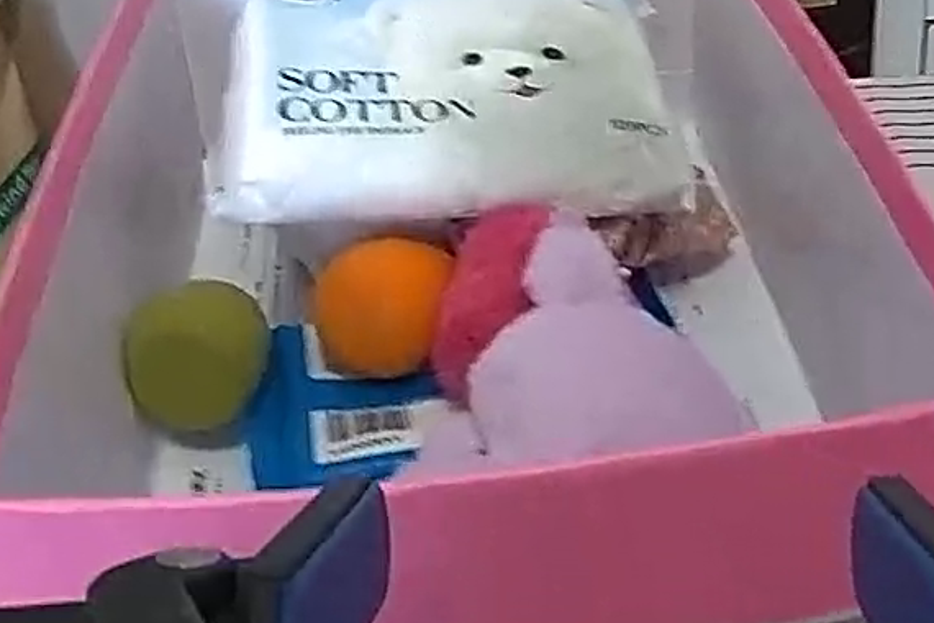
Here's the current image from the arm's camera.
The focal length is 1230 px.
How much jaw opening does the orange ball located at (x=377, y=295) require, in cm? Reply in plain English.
A grasp on the orange ball located at (x=377, y=295) requires a jaw opening of about 3.8 centimeters.
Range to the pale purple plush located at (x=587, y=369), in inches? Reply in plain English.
Relative to the camera, the pale purple plush located at (x=587, y=369) sits at a depth of 11.5 inches.
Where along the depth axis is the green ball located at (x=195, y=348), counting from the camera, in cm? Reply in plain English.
The z-distance from the camera to the green ball located at (x=195, y=348) is 32.3 centimeters.
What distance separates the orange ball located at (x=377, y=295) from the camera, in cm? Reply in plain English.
Looking through the camera, the orange ball located at (x=377, y=295) is about 33.6 centimeters away.
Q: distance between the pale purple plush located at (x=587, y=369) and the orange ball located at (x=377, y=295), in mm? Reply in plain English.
The pale purple plush located at (x=587, y=369) and the orange ball located at (x=377, y=295) are 76 millimeters apart.
